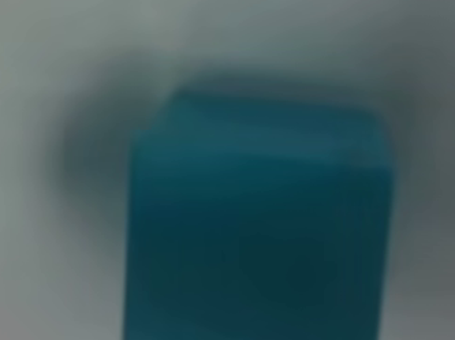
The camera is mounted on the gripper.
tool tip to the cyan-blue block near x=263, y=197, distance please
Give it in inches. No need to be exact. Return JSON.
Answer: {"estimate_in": 1}
